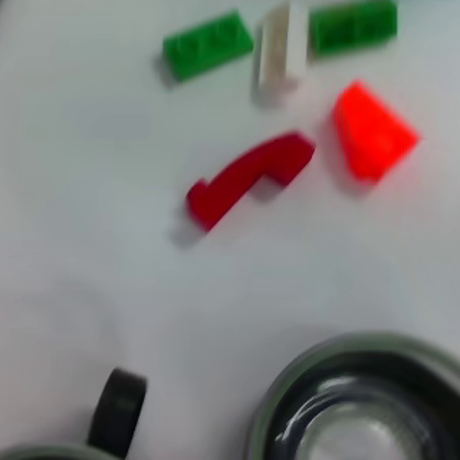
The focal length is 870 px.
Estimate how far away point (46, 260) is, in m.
0.306
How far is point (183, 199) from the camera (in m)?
0.314
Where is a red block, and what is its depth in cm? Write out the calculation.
Position in the image: (375, 138)
Edge pixels: (336, 105), (395, 164)
Size in the image = √((395 - 336)² + (164 - 105)²) = 83 px
Actual size ≈ 3.0 cm
Distance = focal length · actual size / size in the image = 870 · 3.0 / 83 = 31.4 cm
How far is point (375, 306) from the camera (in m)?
0.300
